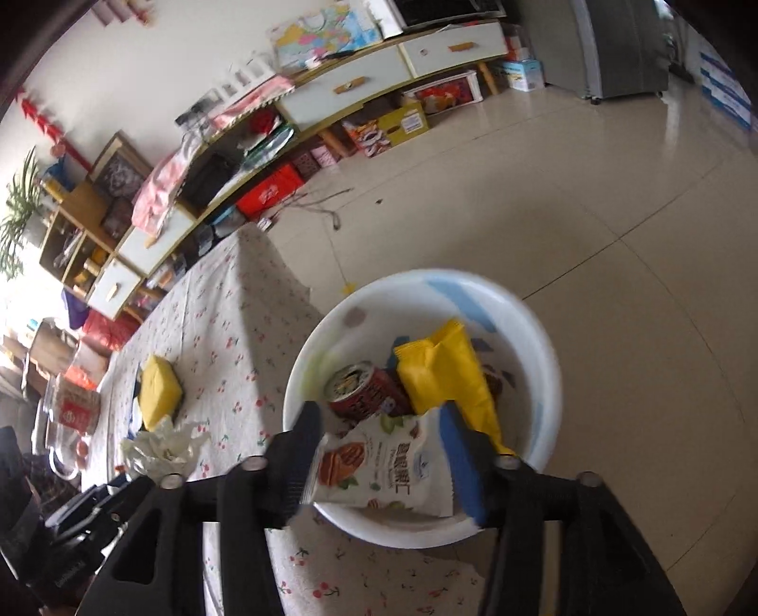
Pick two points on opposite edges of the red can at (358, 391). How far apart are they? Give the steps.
Actual size ≈ 5.6 cm
Opposite edges: (326, 396), (397, 386)
Size in pixels = √((397 - 326)² + (396 - 386)²) = 72 px
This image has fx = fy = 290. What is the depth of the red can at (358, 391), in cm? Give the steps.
Distance from the camera = focal length × actual size / size in pixels = 290 × 5.6 / 72 = 22.6 cm
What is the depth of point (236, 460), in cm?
19.7
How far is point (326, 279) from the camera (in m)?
0.719
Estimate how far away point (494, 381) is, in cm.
27.6
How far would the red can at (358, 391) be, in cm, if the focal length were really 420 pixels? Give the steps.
Distance from the camera = focal length × actual size / size in pixels = 420 × 5.6 / 72 = 32.7 cm
